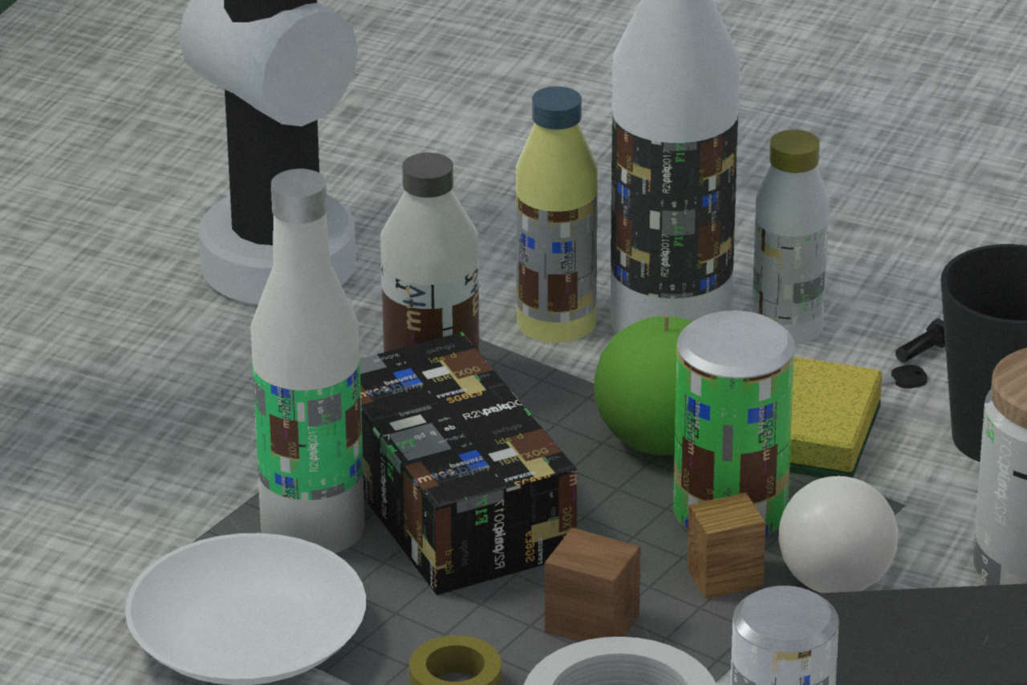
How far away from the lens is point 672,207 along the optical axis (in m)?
2.32

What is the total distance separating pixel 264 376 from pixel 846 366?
37.9 cm

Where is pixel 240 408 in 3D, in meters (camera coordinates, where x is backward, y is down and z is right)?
(-2.326, 0.040, -0.165)

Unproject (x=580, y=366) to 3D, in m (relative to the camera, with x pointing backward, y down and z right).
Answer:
(-2.363, 0.015, 0.041)

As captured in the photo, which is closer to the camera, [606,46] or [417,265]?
[417,265]

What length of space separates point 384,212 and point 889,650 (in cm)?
59.3

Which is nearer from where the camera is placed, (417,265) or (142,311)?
(417,265)

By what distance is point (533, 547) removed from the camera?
2.18 metres

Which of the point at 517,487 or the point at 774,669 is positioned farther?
the point at 517,487

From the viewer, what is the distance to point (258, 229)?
2.41 meters

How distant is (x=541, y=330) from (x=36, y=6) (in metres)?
0.57

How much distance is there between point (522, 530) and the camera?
85.42 inches

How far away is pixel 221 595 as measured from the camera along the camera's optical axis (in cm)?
216.0

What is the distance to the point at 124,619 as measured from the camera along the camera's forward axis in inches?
84.70

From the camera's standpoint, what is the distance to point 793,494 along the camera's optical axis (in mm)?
2247

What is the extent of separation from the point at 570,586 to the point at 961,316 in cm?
29.1

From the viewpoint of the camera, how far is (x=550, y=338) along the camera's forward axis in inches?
93.83
